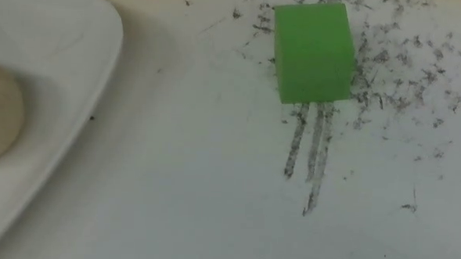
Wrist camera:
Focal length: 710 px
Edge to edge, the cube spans 3.7 cm.
